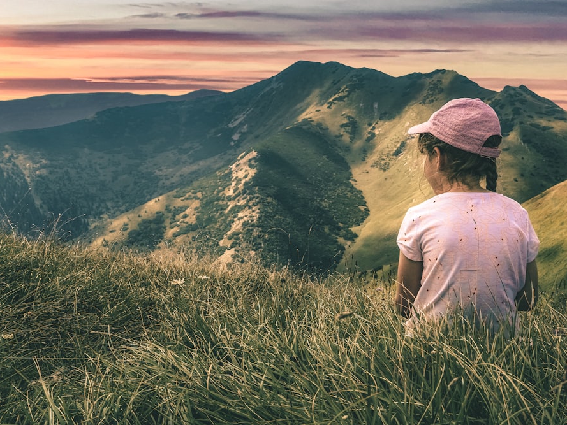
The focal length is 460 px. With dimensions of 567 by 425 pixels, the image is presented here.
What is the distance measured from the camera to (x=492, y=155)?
2597 mm

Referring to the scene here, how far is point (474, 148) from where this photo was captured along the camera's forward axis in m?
2.59

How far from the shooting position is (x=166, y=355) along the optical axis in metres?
2.99

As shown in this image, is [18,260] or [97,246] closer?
[18,260]

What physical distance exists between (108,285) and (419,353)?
3.58 meters

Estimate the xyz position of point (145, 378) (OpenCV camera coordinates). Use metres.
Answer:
(-0.86, 1.04, 2.89)

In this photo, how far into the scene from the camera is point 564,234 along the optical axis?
13159 millimetres

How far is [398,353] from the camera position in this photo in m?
2.48

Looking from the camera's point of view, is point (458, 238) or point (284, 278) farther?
point (284, 278)

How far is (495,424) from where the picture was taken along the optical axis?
1.96 m

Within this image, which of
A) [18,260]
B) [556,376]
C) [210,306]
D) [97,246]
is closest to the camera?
[556,376]

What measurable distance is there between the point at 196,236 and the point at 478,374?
663 centimetres

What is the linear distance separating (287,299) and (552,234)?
1145 centimetres

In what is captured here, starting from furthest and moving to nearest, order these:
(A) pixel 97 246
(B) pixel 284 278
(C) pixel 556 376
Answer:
1. (A) pixel 97 246
2. (B) pixel 284 278
3. (C) pixel 556 376

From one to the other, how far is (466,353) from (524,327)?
0.63m

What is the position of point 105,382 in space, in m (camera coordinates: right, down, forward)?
(-1.12, 1.07, 2.89)

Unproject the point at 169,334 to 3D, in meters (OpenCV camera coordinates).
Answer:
(-0.88, 0.95, 3.58)

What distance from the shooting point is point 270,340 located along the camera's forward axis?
297cm

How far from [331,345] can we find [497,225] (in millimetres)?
1177

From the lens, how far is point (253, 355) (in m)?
2.85

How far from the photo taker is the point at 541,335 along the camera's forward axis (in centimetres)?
275

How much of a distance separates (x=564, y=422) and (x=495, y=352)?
457 mm
